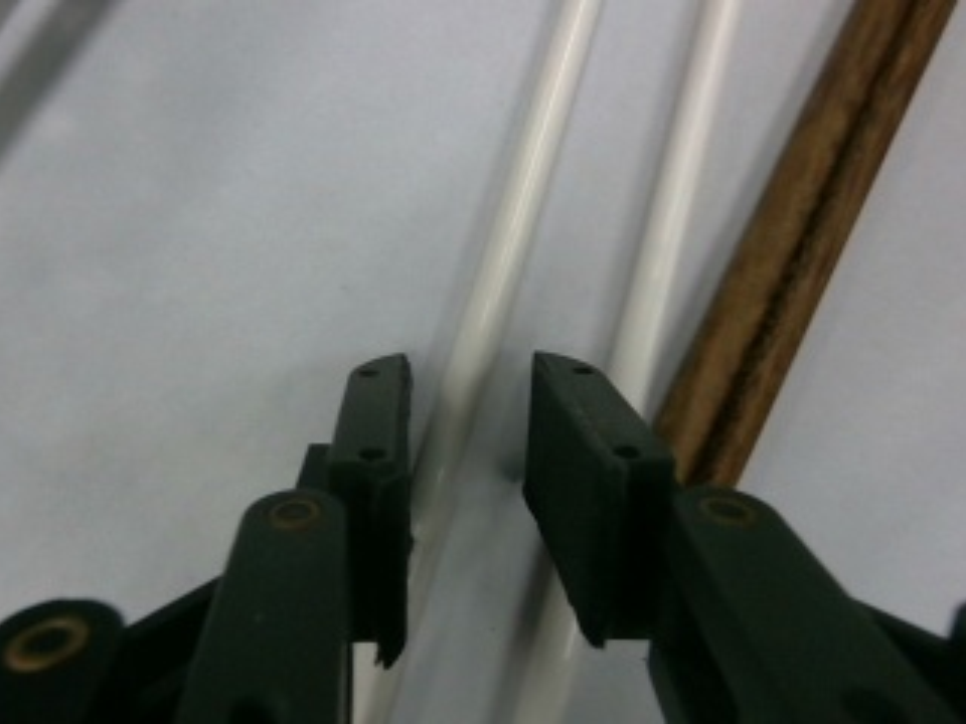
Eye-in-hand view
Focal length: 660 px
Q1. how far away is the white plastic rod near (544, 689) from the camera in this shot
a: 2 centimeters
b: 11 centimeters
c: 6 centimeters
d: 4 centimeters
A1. b

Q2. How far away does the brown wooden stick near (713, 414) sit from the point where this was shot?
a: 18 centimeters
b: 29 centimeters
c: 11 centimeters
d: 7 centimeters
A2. c

